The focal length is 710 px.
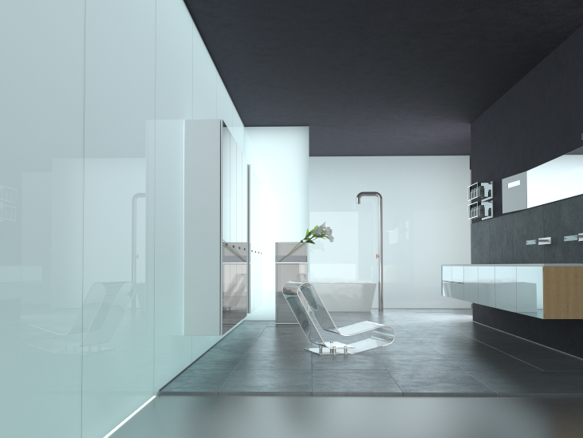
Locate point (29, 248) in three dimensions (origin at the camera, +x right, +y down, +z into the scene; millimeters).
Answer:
(-1214, 137, 3267)

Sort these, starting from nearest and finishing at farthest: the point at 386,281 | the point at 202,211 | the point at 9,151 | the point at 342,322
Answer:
the point at 9,151 < the point at 202,211 < the point at 342,322 < the point at 386,281

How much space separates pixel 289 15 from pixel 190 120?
164cm

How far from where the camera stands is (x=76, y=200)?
155 inches

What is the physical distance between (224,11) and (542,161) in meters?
4.68

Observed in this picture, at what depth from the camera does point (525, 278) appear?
772cm

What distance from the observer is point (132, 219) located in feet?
16.9

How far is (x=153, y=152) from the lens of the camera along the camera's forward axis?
5.87 metres

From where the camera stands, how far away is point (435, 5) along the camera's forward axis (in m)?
7.50

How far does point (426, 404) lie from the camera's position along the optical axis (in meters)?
5.52

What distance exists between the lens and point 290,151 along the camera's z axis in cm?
1379

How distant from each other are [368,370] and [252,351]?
6.71 ft

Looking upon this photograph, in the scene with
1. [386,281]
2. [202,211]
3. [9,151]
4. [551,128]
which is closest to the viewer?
[9,151]

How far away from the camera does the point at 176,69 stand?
22.7 ft

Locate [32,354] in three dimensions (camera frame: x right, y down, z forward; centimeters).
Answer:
(-121, 63, 328)

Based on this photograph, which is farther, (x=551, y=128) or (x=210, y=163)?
(x=551, y=128)

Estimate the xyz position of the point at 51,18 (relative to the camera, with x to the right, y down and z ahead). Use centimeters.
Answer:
(-121, -101, 358)

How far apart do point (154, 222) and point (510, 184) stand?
6522 mm

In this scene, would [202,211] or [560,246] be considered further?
[560,246]

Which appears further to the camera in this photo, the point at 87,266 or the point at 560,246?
the point at 560,246

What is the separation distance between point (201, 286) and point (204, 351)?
167 centimetres

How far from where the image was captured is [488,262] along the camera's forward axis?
40.1ft

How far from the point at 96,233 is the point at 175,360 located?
2767 mm
